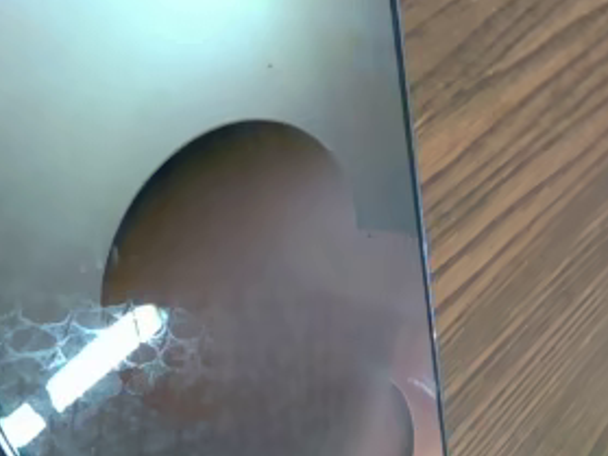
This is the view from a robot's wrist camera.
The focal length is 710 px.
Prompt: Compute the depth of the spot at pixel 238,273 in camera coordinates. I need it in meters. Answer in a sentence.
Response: I'd estimate 0.109 m.

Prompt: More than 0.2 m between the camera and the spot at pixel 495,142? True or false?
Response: False

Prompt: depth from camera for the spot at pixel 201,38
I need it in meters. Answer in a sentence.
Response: The spot at pixel 201,38 sits about 0.095 m away.

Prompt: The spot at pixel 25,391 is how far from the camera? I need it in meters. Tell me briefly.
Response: Maybe 0.091 m.

